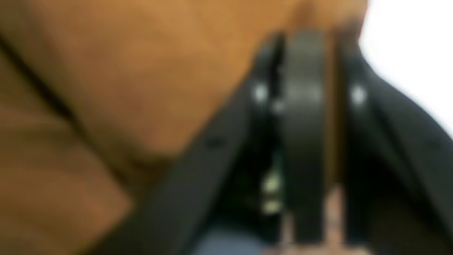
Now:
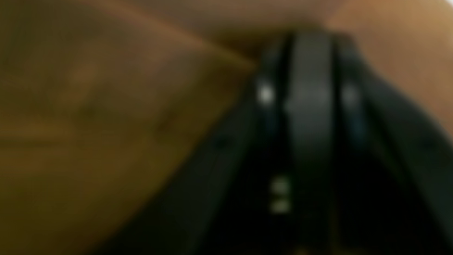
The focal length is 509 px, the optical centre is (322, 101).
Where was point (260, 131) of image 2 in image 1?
on the gripper
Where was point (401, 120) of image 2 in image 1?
on the gripper
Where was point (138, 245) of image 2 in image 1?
on the gripper
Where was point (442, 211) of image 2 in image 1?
on the gripper
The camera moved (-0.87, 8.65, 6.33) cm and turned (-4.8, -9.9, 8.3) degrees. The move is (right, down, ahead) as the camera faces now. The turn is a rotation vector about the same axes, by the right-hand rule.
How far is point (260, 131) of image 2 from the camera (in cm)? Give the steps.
In image 1: it moves with the camera, so can't triangulate
Estimated depth ≈ 9.1 cm
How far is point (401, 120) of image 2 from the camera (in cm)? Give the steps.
In image 1: it moves with the camera, so can't triangulate
Estimated depth ≈ 8.7 cm
